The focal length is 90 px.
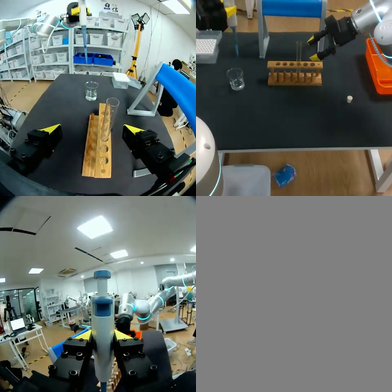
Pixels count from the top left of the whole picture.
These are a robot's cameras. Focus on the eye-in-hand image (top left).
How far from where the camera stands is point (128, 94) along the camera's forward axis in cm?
52.1

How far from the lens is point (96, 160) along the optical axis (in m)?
0.154

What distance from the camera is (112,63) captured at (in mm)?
1691

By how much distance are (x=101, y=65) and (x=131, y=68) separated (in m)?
0.663

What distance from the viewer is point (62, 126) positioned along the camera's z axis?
306 millimetres

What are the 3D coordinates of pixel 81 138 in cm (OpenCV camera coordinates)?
(-5.7, 14.4, 27.7)

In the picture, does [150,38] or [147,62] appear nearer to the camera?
[150,38]

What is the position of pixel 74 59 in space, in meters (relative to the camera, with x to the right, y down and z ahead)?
(-0.489, -0.807, 1.648)

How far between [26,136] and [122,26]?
205.0 centimetres

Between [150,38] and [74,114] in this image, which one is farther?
[150,38]

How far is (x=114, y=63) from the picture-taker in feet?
6.011

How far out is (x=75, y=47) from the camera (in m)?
1.854

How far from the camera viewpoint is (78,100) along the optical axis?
0.439m

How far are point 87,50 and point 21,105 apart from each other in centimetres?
210.8

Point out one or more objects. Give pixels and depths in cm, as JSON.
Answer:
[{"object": "tube", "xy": [108, 118], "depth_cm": 14.5}, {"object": "rack", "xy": [99, 150], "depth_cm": 17.4}]

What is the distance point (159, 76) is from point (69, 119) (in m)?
0.387

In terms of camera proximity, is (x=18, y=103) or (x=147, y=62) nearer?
(x=18, y=103)

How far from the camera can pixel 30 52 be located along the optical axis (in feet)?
4.770
